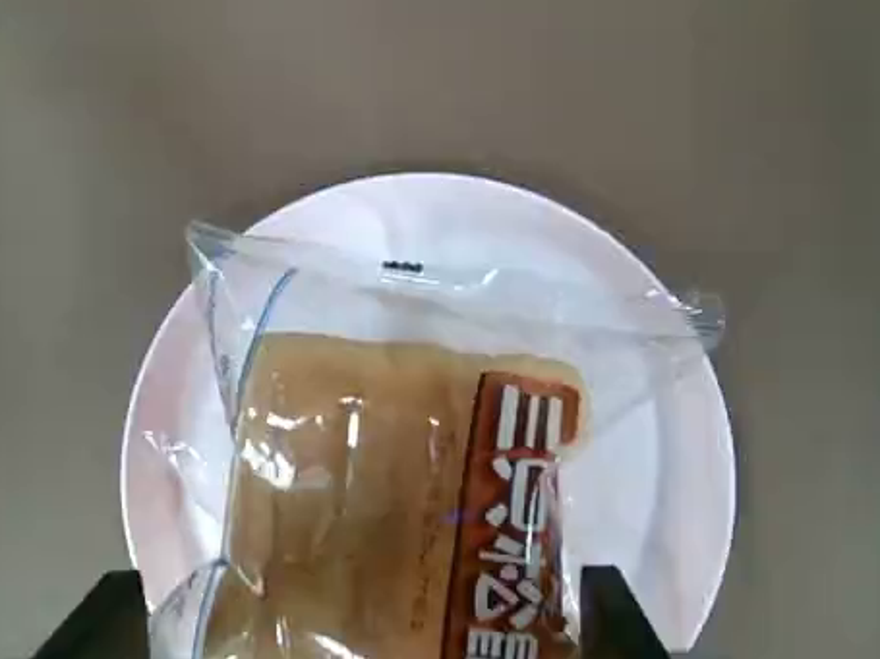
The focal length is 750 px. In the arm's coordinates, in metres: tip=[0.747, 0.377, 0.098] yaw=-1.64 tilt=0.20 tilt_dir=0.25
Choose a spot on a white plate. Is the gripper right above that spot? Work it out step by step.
White plate: at (664, 528)
Going straight down, the gripper lands at: (369, 572)
Offset right in the picture: about 0.080 m
Offset up in the picture: about -0.006 m (measured in the arm's xy plane; from this camera angle, the point appears above the landing spot)
Picture right, in the arm's axes = (cos(yaw), sin(yaw)) = (cos(-1.64), sin(-1.64)) = (-0.069, -0.998)
Picture up, in the arm's axes = (-sin(yaw), cos(yaw)) = (0.998, -0.069)
Move = offset right * picture right + offset up * picture up = 0.080 * (-0.069, -0.998) + (-0.006) * (0.998, -0.069) = (-0.012, -0.079) m
New position = tip + move = (0.747, 0.377) + (-0.012, -0.079) = (0.735, 0.298) m
Length of the move = sqrt((-0.012)^2 + (-0.079)^2) = 0.080 m
Lined up (within 0.02 m)? 0.080 >= 0.02, so no
